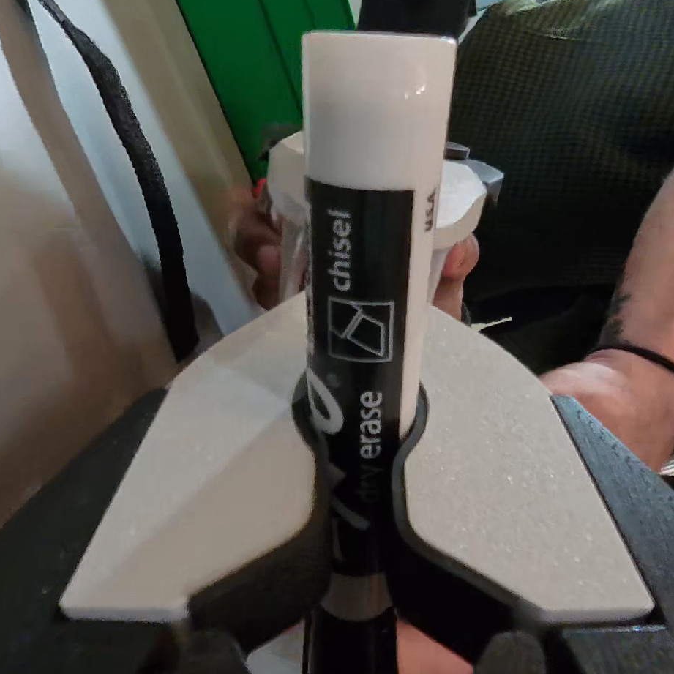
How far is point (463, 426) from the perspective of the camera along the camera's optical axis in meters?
0.09

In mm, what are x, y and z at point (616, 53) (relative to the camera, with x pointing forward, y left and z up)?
(499, -247, 247)

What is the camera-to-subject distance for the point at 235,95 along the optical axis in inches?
15.84

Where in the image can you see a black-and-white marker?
(375, 164)

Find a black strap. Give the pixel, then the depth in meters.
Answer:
(124, 118), 0.198 meters

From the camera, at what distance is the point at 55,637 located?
0.208 feet

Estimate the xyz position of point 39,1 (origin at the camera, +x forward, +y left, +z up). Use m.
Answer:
(0.185, 0.090, 0.102)

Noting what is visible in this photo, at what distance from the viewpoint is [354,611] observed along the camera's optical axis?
0.10m

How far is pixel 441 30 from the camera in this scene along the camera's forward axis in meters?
0.25

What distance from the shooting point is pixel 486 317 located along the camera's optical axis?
0.58 m

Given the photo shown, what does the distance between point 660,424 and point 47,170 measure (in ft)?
0.89

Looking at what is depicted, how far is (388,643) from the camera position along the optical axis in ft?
0.35

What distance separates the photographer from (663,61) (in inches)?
18.56
